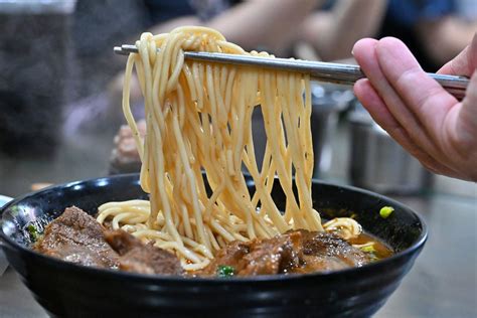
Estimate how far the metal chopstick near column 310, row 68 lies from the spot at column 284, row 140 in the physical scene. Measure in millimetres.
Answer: My estimate is 58 mm.
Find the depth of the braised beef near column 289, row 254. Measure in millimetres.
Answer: The braised beef near column 289, row 254 sits about 490 mm away.
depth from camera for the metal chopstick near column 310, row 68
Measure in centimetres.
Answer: Estimated at 52.4 cm.
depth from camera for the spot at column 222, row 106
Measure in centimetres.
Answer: 55.1 cm, roughly.
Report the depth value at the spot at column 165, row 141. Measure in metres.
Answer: It's 0.554 m away.
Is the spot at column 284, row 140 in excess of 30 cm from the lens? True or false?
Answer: True
